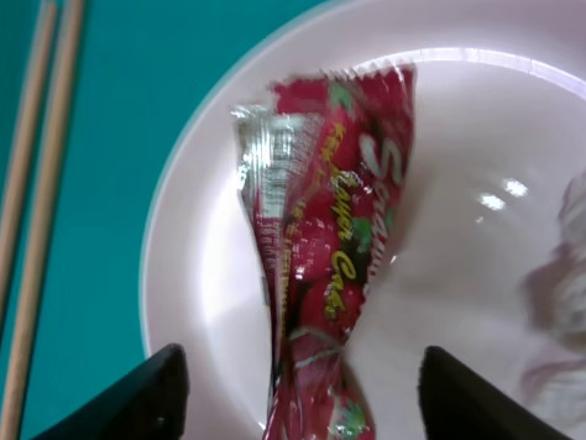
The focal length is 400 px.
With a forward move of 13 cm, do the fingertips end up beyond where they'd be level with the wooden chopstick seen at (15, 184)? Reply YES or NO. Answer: YES.
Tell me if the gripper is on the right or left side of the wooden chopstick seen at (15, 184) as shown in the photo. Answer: Right.
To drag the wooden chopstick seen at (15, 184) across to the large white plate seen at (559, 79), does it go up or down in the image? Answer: Up.
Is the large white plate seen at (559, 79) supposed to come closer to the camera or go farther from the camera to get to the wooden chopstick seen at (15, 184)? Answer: Farther.
